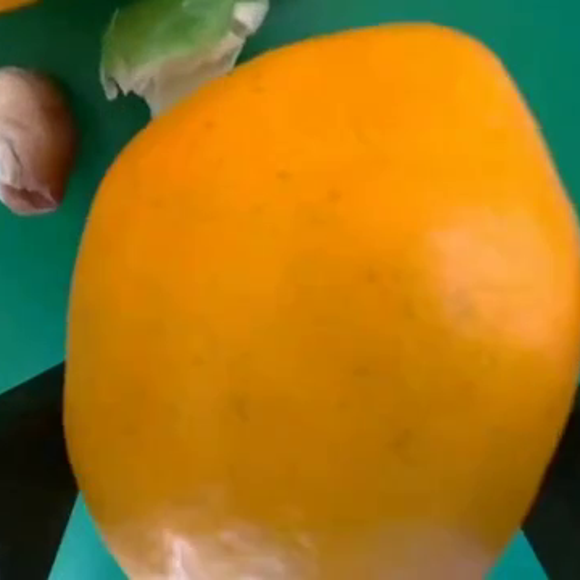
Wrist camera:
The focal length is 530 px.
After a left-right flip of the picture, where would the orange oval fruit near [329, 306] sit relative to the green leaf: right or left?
Left.
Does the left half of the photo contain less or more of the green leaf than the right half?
More.
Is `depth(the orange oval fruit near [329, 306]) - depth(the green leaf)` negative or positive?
Negative.
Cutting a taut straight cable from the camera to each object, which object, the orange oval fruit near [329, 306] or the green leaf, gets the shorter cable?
The orange oval fruit.
